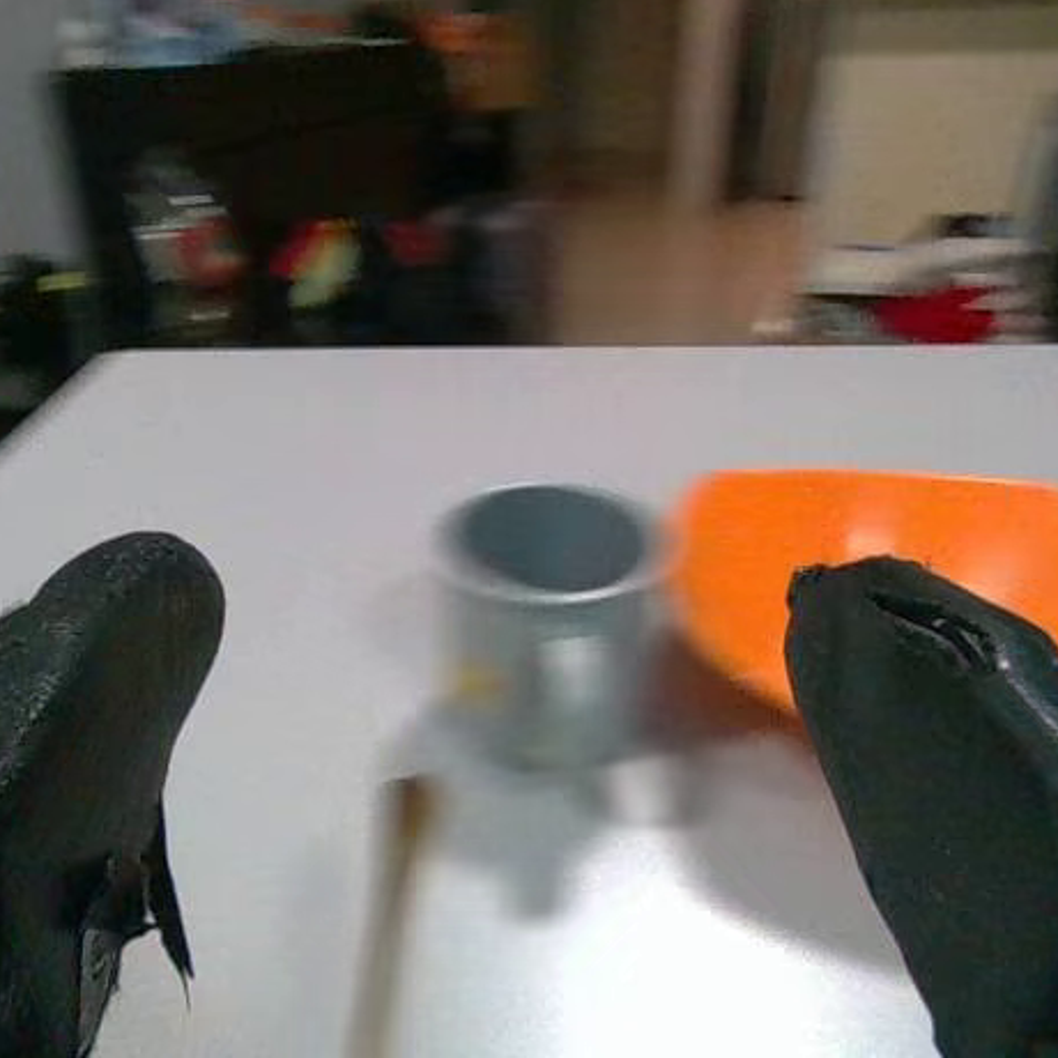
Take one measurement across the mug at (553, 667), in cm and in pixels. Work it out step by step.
Actual span ≈ 12.7 cm
Edge pixels: (547, 486), (557, 771)
Apparent span = √((557 − 547)² + (771 − 486)²) = 285 px
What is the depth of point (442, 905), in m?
0.357
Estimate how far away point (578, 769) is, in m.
0.412
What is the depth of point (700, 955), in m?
0.337
